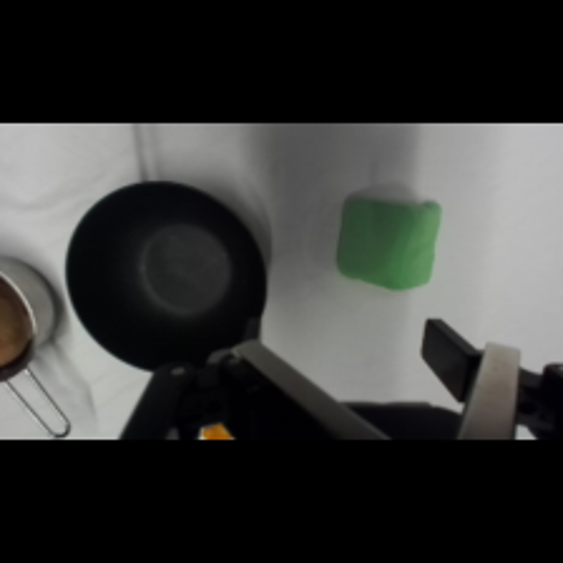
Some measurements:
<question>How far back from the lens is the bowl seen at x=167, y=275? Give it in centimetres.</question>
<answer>32.1</answer>
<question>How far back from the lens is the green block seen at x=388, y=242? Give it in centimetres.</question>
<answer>28.0</answer>
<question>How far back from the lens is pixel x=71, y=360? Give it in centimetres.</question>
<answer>34.9</answer>
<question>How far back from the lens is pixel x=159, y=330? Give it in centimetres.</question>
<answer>31.9</answer>
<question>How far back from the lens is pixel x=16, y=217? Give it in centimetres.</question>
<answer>30.8</answer>
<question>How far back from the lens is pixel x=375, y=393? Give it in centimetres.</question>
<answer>36.4</answer>
